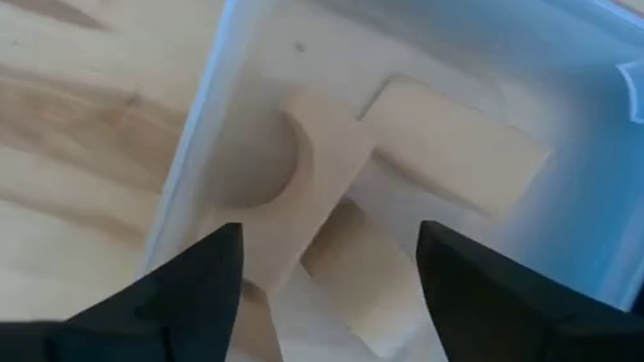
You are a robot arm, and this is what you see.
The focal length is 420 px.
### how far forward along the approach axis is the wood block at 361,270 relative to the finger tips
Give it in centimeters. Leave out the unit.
3

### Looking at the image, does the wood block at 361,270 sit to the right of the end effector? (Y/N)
Y.

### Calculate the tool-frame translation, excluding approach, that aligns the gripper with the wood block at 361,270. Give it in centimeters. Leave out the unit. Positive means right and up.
(1, -3)

